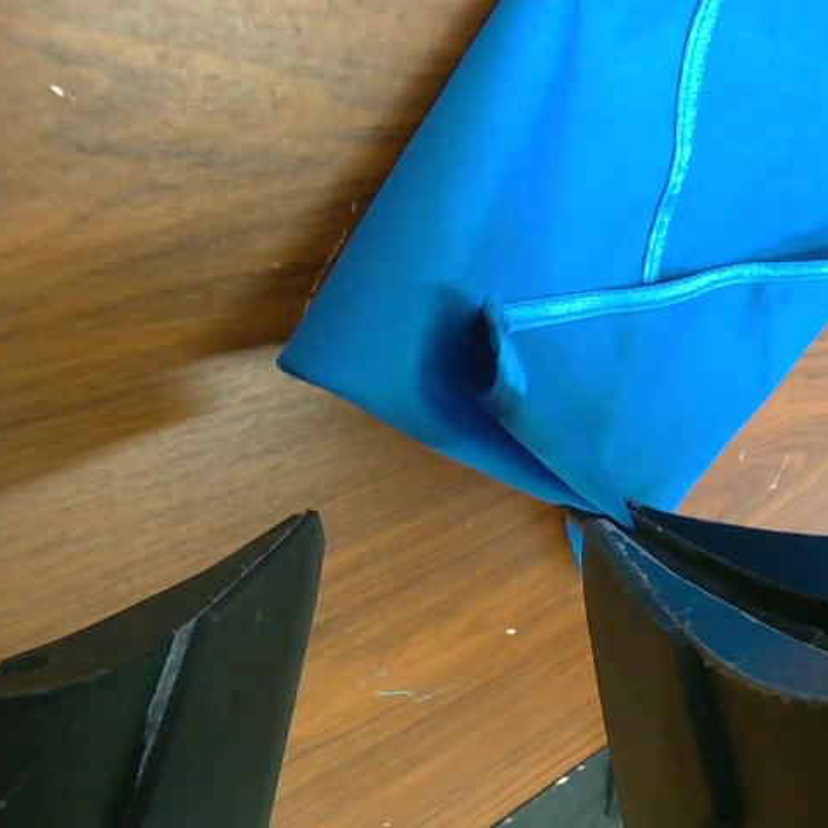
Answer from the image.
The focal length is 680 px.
To grasp the cloth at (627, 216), the jaws have to slide right.
The cloth sits 0.224 meters from the camera.
